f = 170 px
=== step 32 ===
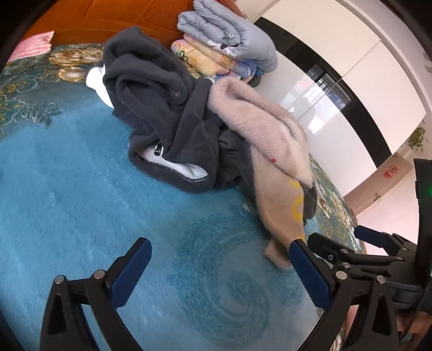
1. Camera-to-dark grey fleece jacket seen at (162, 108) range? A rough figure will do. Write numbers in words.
eighteen centimetres
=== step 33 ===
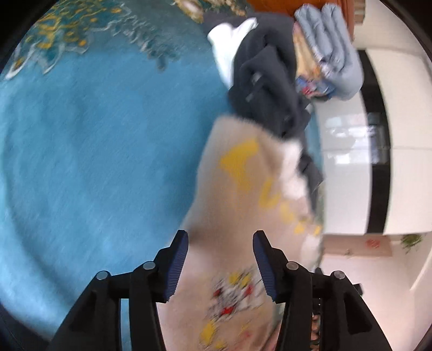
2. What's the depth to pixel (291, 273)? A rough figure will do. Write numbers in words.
seven centimetres
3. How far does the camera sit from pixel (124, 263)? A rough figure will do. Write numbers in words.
eleven centimetres
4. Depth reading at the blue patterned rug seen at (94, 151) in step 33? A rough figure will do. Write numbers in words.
ten centimetres
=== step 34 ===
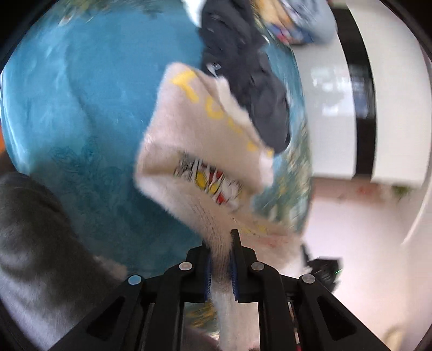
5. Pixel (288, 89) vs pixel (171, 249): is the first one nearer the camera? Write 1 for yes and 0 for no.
0
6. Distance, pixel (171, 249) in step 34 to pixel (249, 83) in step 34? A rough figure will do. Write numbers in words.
forty centimetres
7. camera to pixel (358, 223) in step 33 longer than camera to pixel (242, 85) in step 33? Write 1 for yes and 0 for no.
1
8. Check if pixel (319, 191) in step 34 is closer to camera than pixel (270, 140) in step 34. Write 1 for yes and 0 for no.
0
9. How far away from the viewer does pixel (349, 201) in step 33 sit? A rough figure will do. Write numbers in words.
one hundred forty-one centimetres
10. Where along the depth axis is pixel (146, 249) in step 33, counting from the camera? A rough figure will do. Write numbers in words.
thirteen centimetres
